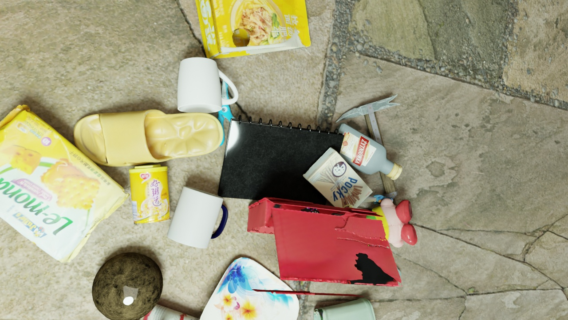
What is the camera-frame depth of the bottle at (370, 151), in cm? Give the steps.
Opposite edges: (338, 131), (401, 171)
Actual size parallel to the image plane ≈ 16.0 cm
Size in the image = √((401 − 338)² + (171 − 131)²) = 75 px
Focal length ≈ 410 px
Distance = focal length × actual size / size in the image = 410 × 16.0 / 75 = 87.5 cm
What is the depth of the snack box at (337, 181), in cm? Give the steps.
Opposite edges: (316, 160), (360, 204)
Actual size parallel to the image plane ≈ 12.8 cm
Size in the image = √((360 − 316)² + (204 − 160)²) = 62 px
Distance = focal length × actual size / size in the image = 410 × 12.8 / 62 = 84.6 cm
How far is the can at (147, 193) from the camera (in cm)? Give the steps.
Opposite edges: (147, 164), (151, 222)
Actual size parallel to the image plane ≈ 10.6 cm
Size in the image = √((151 − 147)² + (222 − 164)²) = 58 px
Distance = focal length × actual size / size in the image = 410 × 10.6 / 58 = 74.9 cm
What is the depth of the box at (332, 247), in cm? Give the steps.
Opposite edges: (247, 230), (415, 231)
Actual size parallel to the image plane ≈ 29.5 cm
Size in the image = √((415 − 247)² + (231 − 230)²) = 168 px
Distance = focal length × actual size / size in the image = 410 × 29.5 / 168 = 72.0 cm
